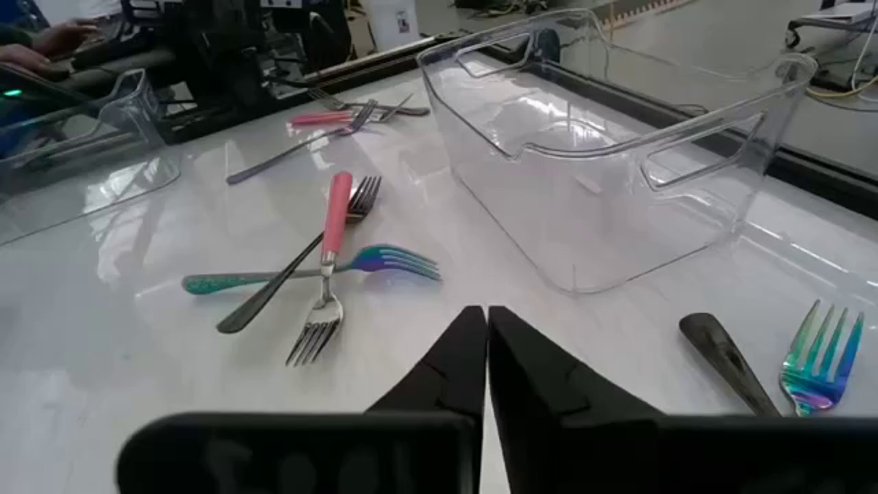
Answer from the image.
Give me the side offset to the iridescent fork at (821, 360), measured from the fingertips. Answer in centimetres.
right 17
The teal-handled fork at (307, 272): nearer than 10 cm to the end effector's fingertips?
no
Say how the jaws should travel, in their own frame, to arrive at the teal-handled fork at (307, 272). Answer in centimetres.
left 11, down 8, forward 21
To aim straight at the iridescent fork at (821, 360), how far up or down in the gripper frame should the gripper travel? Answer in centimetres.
down 7
